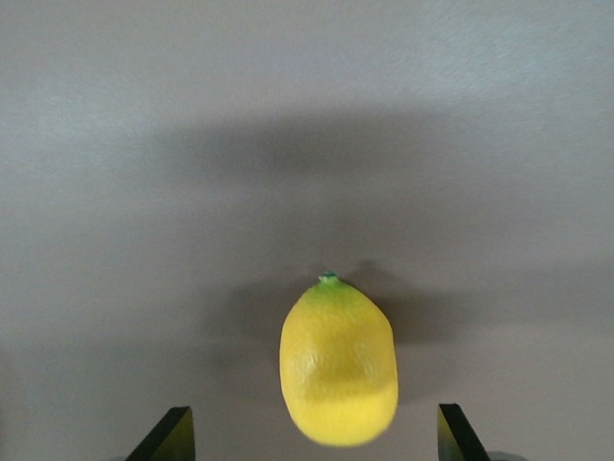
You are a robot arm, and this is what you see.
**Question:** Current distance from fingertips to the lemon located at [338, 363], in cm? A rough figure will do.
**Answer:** 3 centimeters

